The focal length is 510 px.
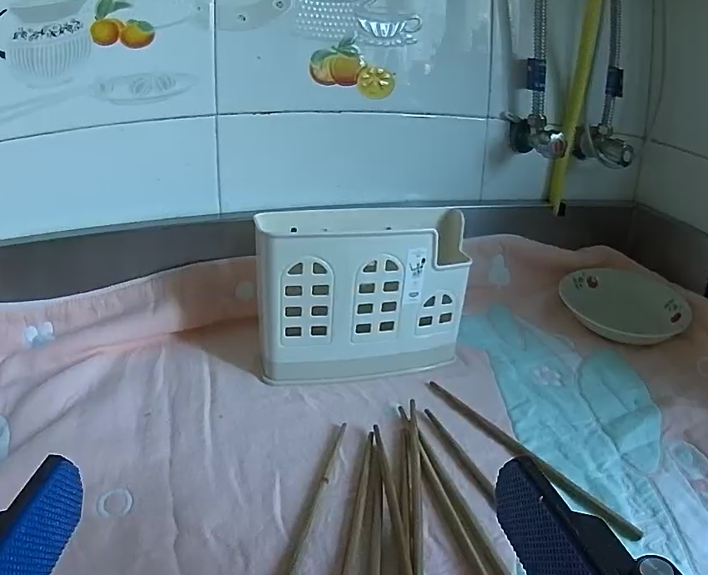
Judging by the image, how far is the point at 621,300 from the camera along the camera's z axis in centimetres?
63.1

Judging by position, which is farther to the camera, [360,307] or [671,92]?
[671,92]

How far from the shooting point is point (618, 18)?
0.570 metres

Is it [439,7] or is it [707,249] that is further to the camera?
[707,249]

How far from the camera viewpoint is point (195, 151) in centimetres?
50.3

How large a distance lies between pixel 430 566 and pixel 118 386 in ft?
1.016

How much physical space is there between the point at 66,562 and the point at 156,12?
1.585 feet

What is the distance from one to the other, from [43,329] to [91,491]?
9.31 inches

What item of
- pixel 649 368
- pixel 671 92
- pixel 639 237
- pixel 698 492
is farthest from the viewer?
pixel 639 237

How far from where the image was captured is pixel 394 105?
56.1 centimetres

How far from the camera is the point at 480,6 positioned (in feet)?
1.792

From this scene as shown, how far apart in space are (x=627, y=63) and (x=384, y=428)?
654 mm

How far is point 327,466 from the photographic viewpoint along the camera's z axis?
357 mm

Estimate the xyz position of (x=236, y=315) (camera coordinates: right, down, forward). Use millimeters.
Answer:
(-126, 30, 542)

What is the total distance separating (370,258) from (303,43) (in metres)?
0.253

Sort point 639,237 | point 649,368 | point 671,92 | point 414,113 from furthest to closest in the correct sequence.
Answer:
point 639,237
point 671,92
point 414,113
point 649,368

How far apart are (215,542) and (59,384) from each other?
0.763 ft

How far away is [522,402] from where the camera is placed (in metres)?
0.450

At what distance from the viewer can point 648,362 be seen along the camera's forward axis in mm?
516

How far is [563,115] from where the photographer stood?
0.645 m

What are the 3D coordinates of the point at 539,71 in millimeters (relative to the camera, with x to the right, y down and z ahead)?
(234, -266, 567)

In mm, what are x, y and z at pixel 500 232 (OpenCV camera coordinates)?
(192, -73, 651)

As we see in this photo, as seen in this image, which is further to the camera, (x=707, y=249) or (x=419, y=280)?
(x=707, y=249)
